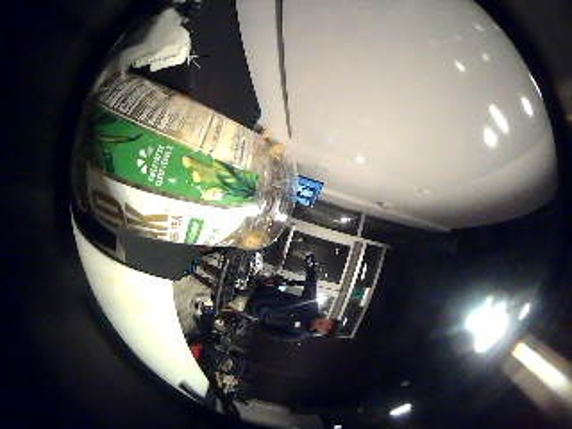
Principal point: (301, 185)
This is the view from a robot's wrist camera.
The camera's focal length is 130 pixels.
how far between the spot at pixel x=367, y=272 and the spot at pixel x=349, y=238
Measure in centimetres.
approximately 99 centimetres

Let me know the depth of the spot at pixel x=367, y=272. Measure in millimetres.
approximately 2286 millimetres

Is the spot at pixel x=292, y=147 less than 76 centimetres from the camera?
no

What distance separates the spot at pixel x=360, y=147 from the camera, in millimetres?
approximately 751 millimetres

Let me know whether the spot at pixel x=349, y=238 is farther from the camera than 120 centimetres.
yes

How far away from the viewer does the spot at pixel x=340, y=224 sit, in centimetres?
approximately 241 centimetres

